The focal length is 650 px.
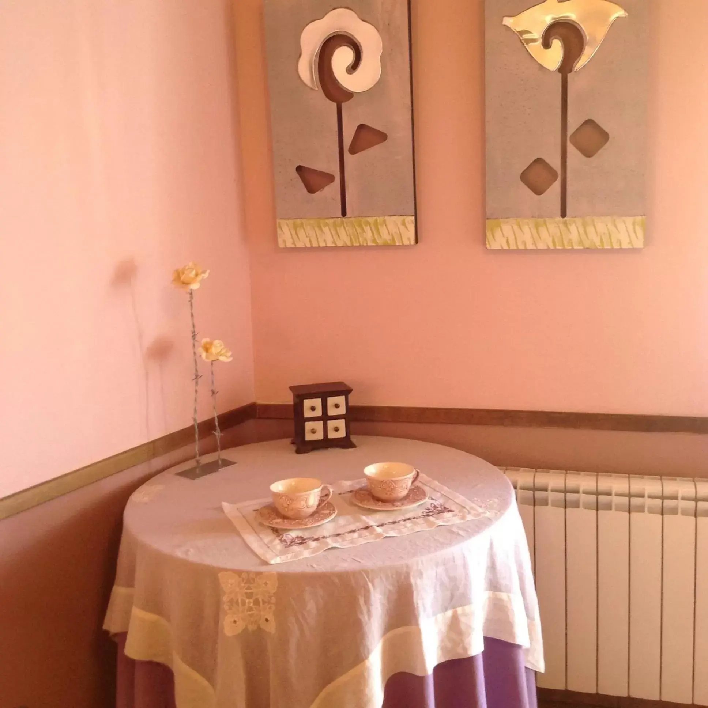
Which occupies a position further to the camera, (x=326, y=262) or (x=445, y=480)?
(x=326, y=262)

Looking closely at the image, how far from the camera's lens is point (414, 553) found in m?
1.25

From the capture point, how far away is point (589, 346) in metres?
1.98

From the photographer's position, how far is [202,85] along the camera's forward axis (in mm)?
2025

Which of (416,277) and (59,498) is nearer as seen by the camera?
(59,498)

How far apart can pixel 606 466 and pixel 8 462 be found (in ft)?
5.38

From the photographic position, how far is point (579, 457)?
6.64 ft

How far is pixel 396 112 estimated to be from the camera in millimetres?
2008

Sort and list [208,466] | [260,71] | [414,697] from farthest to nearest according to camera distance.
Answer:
[260,71], [208,466], [414,697]

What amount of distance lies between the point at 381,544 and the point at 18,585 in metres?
0.83

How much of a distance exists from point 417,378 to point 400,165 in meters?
0.68

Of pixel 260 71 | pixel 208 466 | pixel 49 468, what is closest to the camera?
pixel 49 468

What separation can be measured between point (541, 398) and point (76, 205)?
1427 mm

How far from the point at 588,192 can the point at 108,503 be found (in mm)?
1580

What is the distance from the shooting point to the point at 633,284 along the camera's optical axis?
1.92 m

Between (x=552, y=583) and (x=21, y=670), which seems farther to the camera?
(x=552, y=583)

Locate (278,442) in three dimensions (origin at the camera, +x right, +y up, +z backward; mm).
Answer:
(-241, -283, -2084)

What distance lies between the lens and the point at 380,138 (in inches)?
80.1

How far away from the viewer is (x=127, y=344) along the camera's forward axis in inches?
68.1

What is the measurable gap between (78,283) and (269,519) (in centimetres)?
73

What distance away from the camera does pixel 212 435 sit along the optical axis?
210 cm

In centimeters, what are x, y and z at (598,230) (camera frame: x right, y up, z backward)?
(71, 36, -189)

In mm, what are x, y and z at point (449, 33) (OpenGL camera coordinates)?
(289, 966, -1967)
